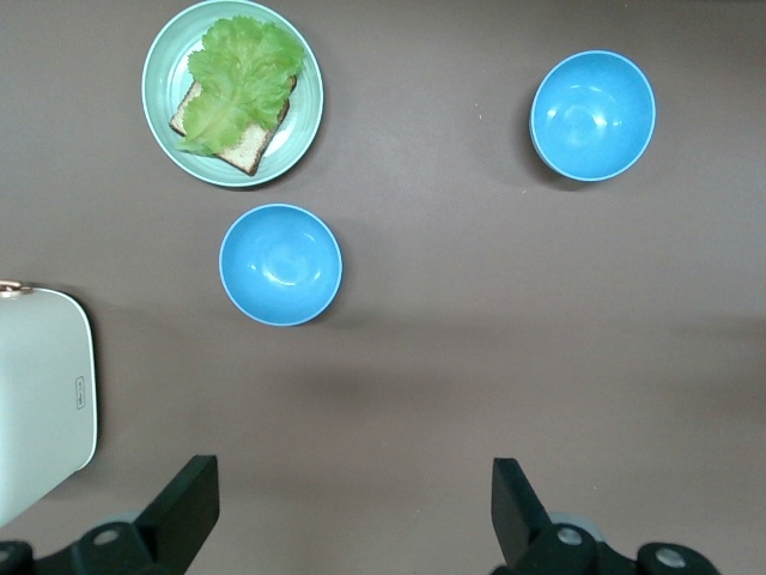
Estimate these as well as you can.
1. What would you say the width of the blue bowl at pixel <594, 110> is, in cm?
About 13.0 centimeters across.
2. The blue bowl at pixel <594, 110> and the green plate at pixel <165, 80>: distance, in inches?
Somewhere around 19.3 inches.
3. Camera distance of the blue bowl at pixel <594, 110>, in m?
It's roughly 0.532 meters from the lens.
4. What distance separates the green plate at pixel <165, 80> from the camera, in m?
Looks like 0.521 meters.
